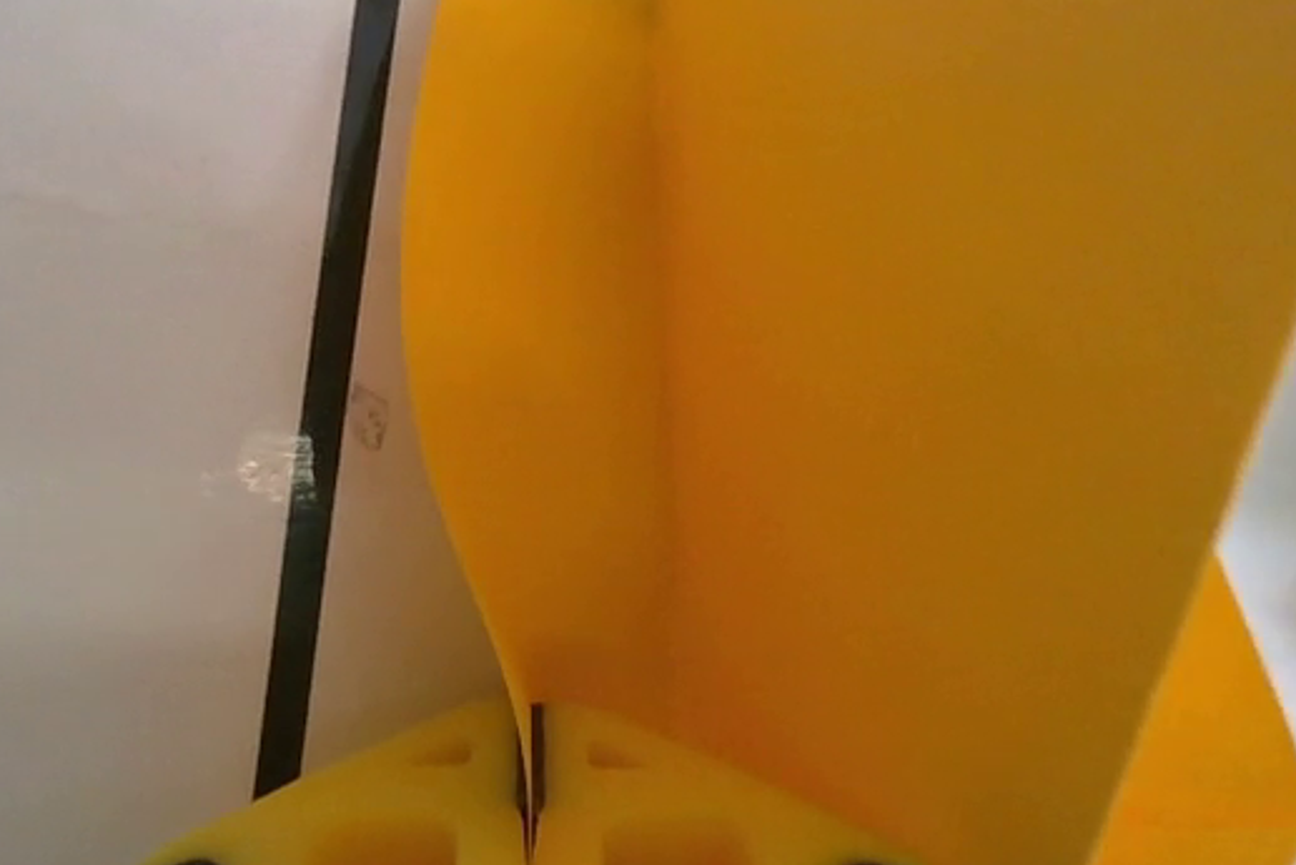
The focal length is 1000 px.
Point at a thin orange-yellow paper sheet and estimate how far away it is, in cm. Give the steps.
Location: (958, 429)
Opposite edges: (411, 382), (1269, 387)
Span in the image = sqrt((1269 - 411)**2 + (387 - 382)**2) = 858 px
Actual span ~ 6.3 cm
Distance from the camera = focal length * actual span / span in the image = 1000 * 6.3 / 858 = 7.3 cm
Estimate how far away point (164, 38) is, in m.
0.08
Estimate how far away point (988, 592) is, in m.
0.07
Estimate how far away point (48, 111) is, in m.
0.08
